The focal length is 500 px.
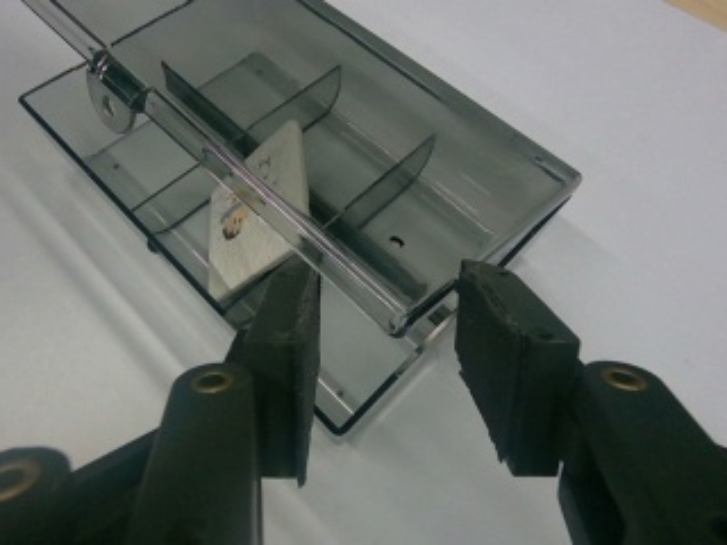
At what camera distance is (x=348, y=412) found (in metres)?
0.188

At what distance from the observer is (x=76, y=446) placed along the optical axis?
177 mm

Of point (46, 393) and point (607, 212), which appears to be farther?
point (607, 212)

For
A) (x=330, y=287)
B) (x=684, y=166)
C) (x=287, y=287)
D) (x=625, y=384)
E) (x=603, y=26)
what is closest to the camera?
(x=625, y=384)

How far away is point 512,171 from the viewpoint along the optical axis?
0.660 feet

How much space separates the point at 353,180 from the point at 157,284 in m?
0.100

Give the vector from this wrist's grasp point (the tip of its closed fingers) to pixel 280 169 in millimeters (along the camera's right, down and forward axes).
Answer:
(-36, -45, 73)

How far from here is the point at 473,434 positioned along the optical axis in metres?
0.188

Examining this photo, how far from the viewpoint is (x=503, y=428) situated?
0.080 metres

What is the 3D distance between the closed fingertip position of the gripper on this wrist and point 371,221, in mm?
116

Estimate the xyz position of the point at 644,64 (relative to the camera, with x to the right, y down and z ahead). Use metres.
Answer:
(0.158, -0.117, 0.281)

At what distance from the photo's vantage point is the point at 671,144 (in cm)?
25.7

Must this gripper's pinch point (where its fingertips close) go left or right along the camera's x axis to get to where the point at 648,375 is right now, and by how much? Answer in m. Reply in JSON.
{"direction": "right", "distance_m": 0.036}

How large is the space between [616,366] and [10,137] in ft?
0.915

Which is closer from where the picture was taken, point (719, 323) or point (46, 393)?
point (46, 393)

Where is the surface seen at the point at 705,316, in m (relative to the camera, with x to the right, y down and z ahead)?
(0.146, 0.019, 0.215)

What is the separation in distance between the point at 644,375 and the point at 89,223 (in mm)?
222

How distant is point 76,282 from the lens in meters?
0.205

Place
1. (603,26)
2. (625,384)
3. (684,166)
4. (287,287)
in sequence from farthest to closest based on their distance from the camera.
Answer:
(603,26) > (684,166) > (287,287) > (625,384)

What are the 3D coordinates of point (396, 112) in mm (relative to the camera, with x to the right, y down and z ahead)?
(15, -73, 226)

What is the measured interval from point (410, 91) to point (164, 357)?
0.489 ft

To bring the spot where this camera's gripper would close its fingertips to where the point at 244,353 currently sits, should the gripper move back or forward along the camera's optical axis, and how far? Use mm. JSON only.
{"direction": "back", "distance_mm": 38}

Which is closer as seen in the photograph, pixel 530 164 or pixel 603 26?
pixel 530 164

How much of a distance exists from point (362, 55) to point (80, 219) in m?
0.146

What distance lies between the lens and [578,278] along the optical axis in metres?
0.220

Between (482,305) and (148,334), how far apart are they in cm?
15.4

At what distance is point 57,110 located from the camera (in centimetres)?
20.6
